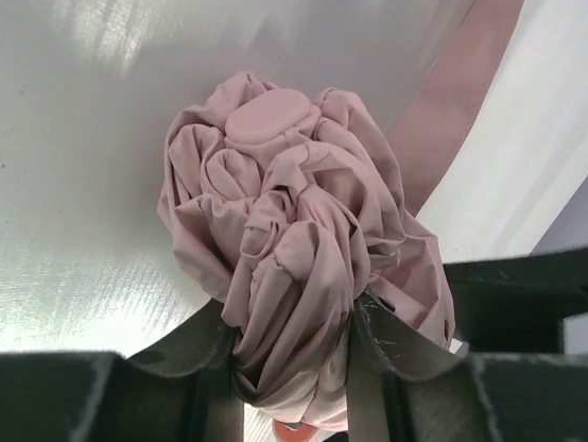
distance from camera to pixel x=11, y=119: 8.5 cm.
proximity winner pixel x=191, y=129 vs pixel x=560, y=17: Pixel x=191, y=129.
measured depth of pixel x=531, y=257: 15.9 cm.
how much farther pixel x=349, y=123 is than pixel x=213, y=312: 2.5 cm.
